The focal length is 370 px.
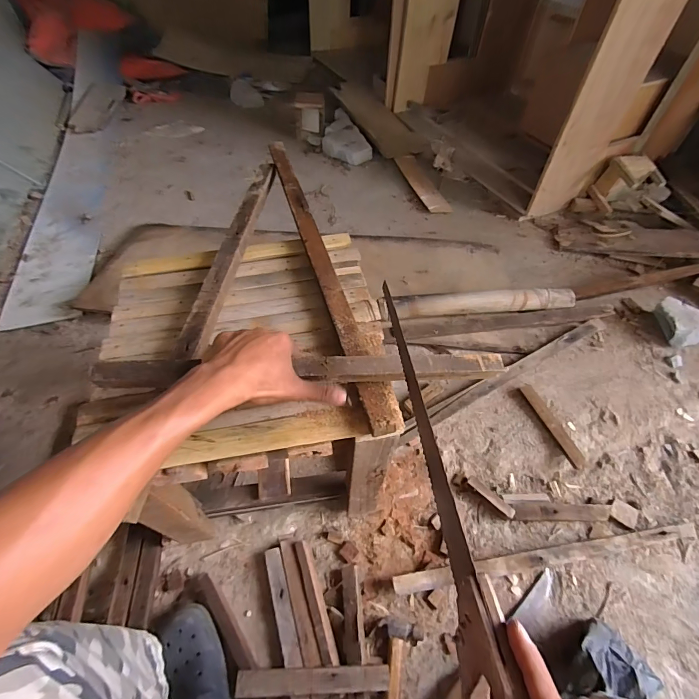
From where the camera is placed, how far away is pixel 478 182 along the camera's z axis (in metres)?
1.481

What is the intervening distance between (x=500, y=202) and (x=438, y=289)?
0.533 m

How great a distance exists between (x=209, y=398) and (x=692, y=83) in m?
1.763

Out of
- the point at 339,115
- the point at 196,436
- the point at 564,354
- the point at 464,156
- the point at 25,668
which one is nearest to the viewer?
the point at 25,668

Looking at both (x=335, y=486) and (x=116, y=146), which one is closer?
(x=335, y=486)

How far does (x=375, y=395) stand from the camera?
451 mm

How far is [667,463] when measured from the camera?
33.88 inches

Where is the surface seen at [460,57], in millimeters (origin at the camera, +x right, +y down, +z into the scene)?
(540, -1423, 1825)

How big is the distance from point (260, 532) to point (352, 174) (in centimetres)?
136.4

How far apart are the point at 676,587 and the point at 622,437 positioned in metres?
0.299

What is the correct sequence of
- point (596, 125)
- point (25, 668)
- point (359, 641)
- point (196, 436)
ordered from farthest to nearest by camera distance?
point (596, 125) → point (359, 641) → point (196, 436) → point (25, 668)

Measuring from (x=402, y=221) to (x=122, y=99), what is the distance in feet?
5.704

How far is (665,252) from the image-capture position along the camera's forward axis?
3.739 ft

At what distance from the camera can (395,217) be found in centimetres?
136.9

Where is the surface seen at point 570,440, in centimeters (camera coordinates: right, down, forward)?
(50.3, 20.7, 85.2)

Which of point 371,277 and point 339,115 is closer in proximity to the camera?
point 371,277

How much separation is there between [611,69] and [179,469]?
138.3 cm

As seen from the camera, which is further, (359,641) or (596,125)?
(596,125)

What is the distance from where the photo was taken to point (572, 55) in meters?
1.441

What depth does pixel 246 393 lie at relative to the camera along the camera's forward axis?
351 millimetres

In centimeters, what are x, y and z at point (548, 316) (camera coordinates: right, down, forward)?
(55.5, -9.3, 104.7)

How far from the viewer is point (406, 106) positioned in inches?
71.86

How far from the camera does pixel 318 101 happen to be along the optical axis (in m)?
1.701
